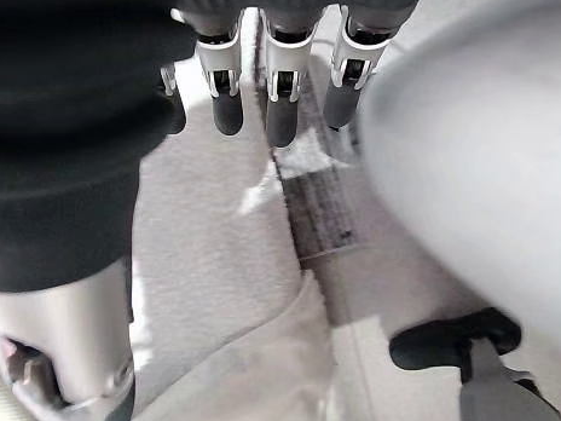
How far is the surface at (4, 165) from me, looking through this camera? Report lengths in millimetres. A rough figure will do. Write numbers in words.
sixty-four millimetres
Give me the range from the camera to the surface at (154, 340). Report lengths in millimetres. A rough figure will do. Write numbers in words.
three hundred seventy-one millimetres
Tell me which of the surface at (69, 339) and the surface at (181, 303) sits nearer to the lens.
the surface at (69, 339)
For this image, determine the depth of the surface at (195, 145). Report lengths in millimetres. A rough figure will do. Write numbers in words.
three hundred eighty-eight millimetres
